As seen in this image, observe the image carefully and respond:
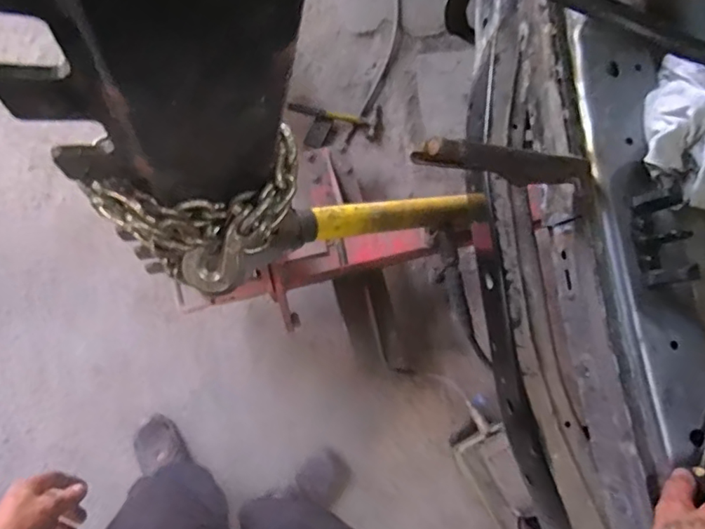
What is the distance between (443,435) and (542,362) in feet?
2.414

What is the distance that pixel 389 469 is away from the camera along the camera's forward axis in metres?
1.308

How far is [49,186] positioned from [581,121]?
1297mm

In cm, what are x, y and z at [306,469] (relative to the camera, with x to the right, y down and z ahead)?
(-10.5, 46.0, 120.0)

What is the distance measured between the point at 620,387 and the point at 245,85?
43.7 cm

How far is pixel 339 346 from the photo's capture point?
4.253 feet

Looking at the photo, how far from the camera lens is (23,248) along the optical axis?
1.326 meters

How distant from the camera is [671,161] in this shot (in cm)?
57.2

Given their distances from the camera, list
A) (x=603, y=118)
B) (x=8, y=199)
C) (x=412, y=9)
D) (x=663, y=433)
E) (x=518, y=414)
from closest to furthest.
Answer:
(x=663, y=433) < (x=603, y=118) < (x=518, y=414) < (x=8, y=199) < (x=412, y=9)

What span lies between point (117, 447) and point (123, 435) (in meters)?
0.030

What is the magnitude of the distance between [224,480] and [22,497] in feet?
2.524

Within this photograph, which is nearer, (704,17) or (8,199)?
(704,17)

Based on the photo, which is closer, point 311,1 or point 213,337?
point 213,337

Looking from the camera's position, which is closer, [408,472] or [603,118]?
[603,118]

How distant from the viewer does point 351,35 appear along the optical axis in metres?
1.519

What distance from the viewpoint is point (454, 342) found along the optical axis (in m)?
1.327

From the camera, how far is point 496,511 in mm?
1195

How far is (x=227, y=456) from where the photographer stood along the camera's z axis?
1.262m

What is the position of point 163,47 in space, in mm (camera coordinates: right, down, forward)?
(-103, -118, 287)

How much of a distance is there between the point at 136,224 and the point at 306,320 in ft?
2.716

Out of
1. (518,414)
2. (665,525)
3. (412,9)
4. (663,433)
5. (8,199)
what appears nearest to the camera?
(665,525)

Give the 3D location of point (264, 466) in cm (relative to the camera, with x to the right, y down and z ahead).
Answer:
(-21.2, 48.3, 127.4)

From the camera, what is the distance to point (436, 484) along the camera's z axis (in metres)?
1.296
